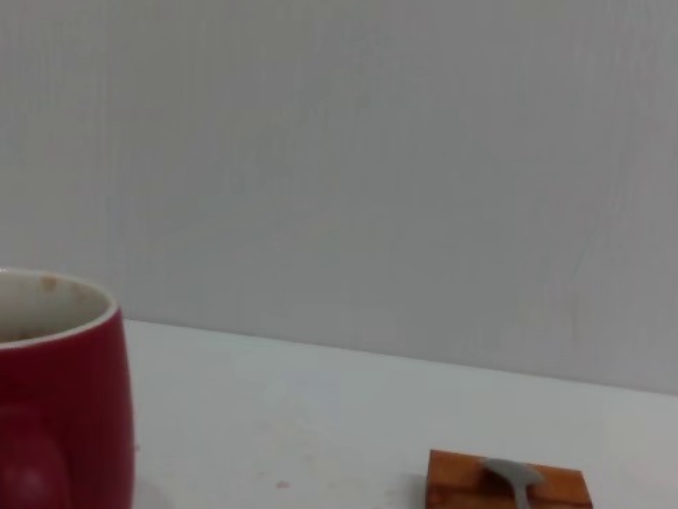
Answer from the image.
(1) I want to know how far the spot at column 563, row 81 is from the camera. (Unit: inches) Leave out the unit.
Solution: 17.3
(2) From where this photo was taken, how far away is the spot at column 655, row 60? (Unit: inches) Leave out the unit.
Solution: 16.9
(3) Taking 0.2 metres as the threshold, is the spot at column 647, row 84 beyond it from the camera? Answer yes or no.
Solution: Yes.
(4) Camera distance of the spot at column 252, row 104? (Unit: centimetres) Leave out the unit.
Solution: 46.7
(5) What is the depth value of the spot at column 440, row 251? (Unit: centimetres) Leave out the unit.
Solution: 47.3
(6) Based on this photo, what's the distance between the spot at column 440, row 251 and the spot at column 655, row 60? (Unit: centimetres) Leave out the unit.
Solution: 15.0
